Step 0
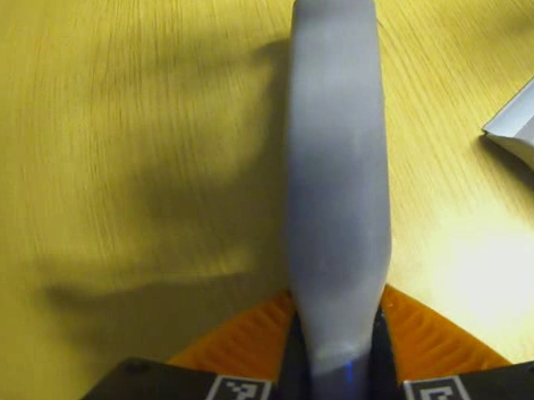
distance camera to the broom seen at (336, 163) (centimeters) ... 10
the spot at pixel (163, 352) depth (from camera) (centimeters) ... 17
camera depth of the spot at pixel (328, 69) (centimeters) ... 11
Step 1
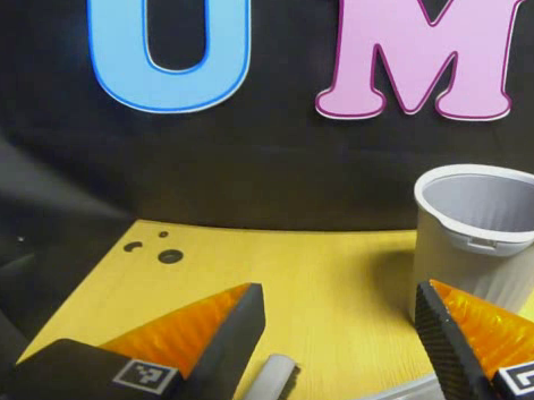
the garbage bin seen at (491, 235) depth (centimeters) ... 31
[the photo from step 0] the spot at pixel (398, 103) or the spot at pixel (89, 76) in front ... spot at pixel (398, 103)
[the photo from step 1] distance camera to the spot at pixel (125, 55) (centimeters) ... 48
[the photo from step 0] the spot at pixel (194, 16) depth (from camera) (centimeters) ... 19
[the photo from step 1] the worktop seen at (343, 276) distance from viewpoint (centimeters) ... 62
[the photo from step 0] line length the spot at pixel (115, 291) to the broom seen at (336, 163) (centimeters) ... 15
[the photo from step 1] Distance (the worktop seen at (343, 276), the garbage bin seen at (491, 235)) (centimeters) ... 34
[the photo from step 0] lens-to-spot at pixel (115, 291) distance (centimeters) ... 18
